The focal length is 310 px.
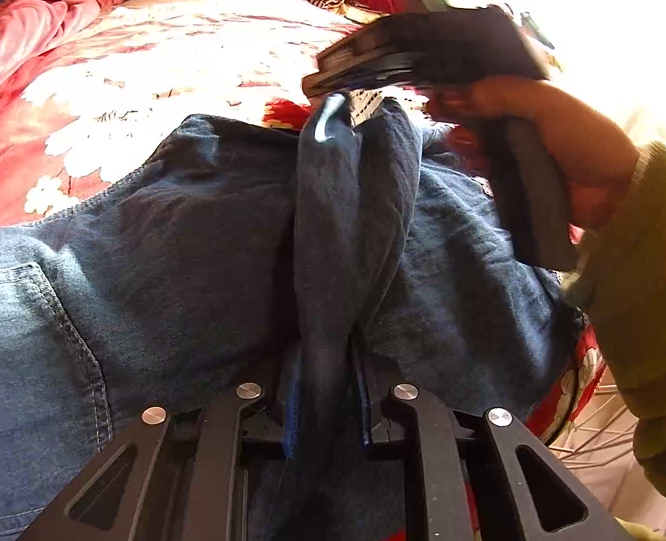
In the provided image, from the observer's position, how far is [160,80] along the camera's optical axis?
8.41 inches

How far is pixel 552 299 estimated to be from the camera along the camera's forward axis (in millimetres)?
176

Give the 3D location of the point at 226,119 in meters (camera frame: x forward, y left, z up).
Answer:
(0.157, 0.062, 0.088)

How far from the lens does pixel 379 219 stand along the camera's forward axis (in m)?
0.14

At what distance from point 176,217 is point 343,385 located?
0.10 metres

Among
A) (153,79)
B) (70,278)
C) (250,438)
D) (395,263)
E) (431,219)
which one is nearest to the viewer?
(250,438)

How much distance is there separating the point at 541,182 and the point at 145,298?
176 mm

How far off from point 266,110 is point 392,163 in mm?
129

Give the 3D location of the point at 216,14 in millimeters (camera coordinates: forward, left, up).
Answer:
(442, 238, 529)

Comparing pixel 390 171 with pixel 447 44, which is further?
pixel 390 171

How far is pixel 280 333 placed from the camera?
111 mm

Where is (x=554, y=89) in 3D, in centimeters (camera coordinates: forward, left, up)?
(8.7, -9.2, 7.3)

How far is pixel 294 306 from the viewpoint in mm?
117

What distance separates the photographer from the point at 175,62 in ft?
0.80

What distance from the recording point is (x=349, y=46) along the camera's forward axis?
118 mm

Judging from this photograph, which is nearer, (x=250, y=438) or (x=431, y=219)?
(x=250, y=438)

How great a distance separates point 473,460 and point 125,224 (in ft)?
0.52

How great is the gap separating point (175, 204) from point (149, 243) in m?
0.02

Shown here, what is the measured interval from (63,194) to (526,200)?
25.5 centimetres

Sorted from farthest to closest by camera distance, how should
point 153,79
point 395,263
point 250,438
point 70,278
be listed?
point 153,79 > point 395,263 > point 70,278 > point 250,438

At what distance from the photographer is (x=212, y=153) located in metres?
0.15

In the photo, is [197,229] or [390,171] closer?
[197,229]

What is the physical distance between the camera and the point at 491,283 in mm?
160
